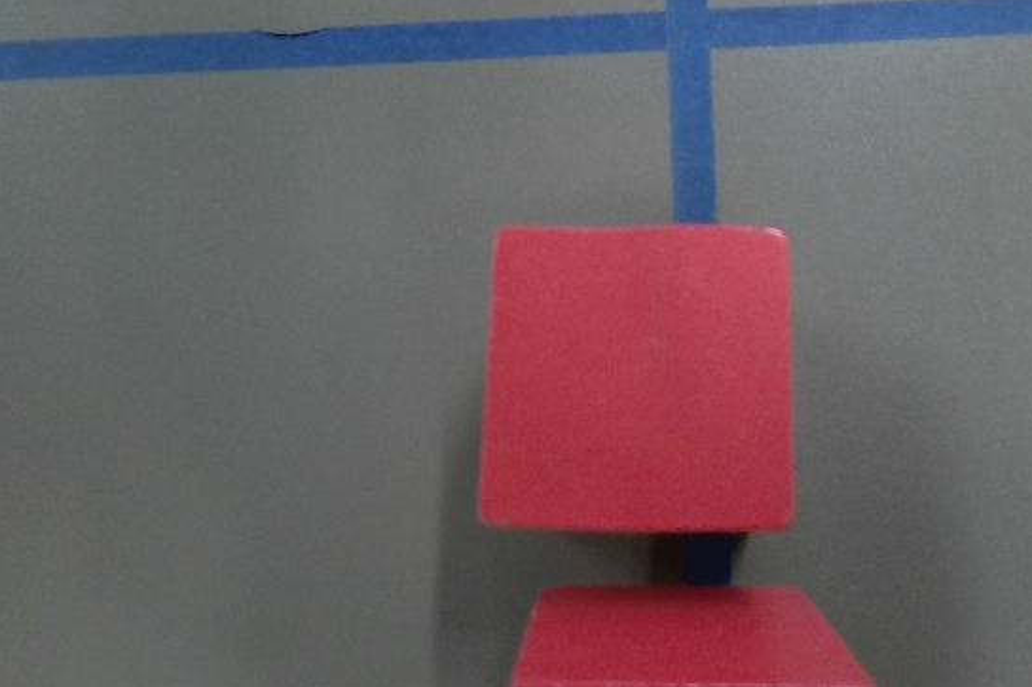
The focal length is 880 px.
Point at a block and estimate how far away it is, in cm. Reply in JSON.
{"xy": [638, 386], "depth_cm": 14.4}
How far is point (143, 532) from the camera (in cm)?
19.4
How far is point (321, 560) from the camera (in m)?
0.190
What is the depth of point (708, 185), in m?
0.201
